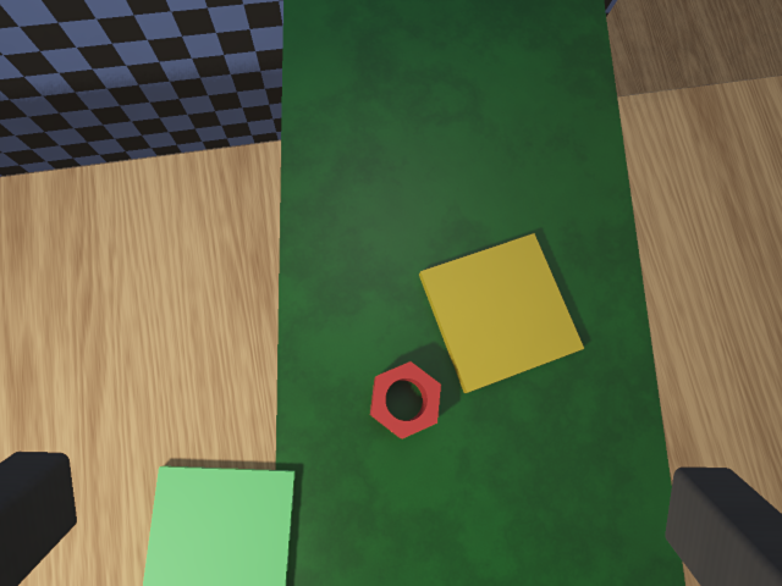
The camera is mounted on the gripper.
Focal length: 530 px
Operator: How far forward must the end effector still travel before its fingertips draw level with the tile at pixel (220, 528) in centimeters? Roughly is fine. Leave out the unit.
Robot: 17
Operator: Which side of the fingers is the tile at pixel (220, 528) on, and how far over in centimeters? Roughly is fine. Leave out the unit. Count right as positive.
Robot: -9
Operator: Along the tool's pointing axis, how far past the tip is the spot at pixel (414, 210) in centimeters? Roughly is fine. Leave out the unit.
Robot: 27
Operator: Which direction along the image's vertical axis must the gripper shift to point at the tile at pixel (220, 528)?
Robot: down
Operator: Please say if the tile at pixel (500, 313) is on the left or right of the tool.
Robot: right
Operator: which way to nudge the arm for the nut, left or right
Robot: right
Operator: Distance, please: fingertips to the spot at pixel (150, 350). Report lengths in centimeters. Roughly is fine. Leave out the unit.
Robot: 27
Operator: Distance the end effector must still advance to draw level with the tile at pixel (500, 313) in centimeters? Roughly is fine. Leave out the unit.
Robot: 24
